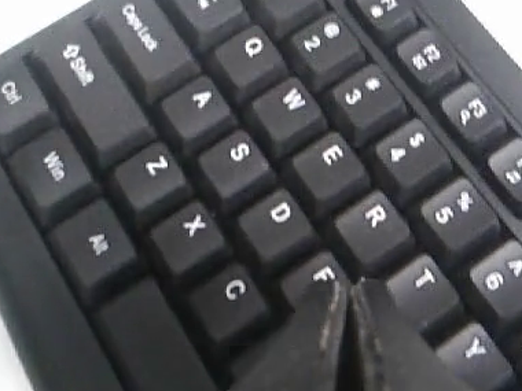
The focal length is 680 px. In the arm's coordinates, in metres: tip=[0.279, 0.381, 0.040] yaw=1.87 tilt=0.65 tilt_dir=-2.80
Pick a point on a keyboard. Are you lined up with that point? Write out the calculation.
Keyboard: at (279, 113)
Going straight down, the gripper lands at: (347, 367)
Error right in the image ≈ -0.018 m
Error up in the image ≈ 0.062 m
Image right, in the arm's axes = (cos(yaw), sin(yaw)) = (cos(1.87), sin(1.87)) = (-0.295, 0.956)
Image up, in the arm's axes = (-sin(yaw), cos(yaw)) = (-0.956, -0.295)
Move = error right * image right + error up * image up = -0.018 * (-0.295, 0.956) + 0.062 * (-0.956, -0.295) = (-0.054, -0.035) m
Goal = tip + move = (0.279, 0.381) + (-0.054, -0.035) = (0.225, 0.346) m
Distance to move = sqrt((-0.054)^2 + (-0.035)^2) = 0.064 m
Lined up (within 0.02 m)? 0.064 >= 0.02, so no
